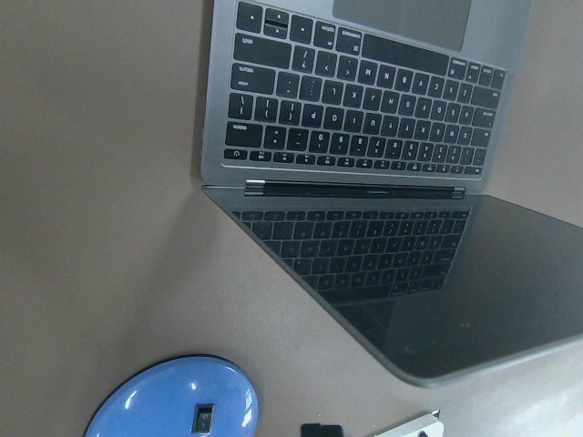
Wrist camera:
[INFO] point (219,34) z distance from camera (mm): 263
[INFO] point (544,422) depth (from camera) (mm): 711
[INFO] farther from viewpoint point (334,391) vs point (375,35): point (334,391)
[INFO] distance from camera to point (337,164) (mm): 334
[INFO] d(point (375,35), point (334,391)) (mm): 329
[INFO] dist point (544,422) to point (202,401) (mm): 653
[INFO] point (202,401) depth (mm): 337
